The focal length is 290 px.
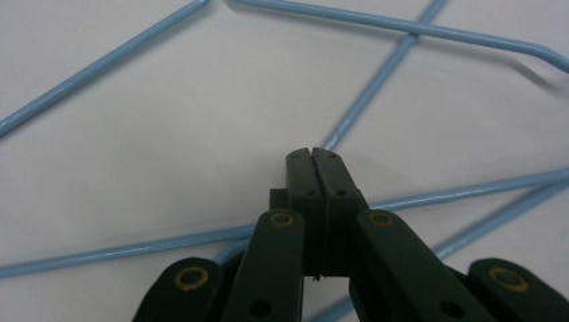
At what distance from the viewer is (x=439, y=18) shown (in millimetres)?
129

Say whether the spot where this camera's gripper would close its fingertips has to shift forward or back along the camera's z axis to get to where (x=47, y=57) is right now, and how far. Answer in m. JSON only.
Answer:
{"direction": "forward", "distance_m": 0.019}

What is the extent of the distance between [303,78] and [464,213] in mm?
85

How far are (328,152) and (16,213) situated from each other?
12.9 centimetres

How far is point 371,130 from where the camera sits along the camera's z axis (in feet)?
0.40

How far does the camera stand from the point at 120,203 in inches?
4.70

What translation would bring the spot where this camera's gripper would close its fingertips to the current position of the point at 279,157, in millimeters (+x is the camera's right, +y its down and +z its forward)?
(-10, -8, 8)

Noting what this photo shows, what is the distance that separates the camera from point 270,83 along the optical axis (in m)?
0.13

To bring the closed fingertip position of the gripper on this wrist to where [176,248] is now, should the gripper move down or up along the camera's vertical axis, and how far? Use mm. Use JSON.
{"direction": "down", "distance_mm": 29}

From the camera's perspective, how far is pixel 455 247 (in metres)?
0.11

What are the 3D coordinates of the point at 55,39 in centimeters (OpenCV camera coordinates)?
(-10.4, -5.5, 13.2)

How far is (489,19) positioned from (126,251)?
18.3cm

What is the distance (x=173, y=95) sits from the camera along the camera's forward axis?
0.415ft

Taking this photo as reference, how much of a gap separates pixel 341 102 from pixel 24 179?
0.451 ft

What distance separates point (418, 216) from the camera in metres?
0.12

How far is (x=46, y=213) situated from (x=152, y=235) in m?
0.05

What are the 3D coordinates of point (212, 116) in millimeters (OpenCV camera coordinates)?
(-30, -19, 124)

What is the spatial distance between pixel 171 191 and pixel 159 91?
0.144 ft

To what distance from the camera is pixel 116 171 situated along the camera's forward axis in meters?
0.12

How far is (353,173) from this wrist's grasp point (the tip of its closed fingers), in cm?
2.1

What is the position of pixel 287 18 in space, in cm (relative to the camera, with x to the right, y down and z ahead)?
(0.2, -6.4, 13.1)

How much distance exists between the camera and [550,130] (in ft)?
0.39
